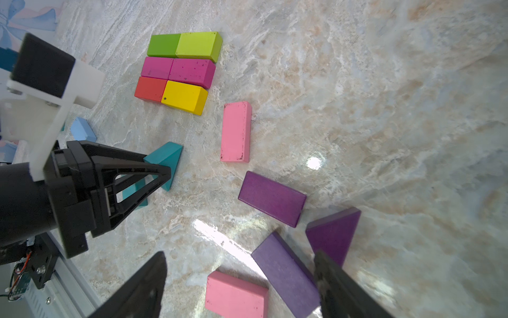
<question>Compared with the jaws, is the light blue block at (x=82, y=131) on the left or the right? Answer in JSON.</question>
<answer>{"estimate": "left"}</answer>
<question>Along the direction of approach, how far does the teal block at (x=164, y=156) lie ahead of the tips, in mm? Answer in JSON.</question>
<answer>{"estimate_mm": 133}</answer>
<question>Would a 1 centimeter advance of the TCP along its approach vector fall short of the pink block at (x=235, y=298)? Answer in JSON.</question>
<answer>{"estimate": true}</answer>
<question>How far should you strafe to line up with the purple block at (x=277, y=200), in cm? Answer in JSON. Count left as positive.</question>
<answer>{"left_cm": -3.1}</answer>
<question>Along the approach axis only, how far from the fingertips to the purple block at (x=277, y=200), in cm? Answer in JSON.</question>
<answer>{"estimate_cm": 6.7}</answer>
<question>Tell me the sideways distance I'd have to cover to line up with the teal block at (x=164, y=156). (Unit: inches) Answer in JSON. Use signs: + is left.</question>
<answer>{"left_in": 3.8}</answer>
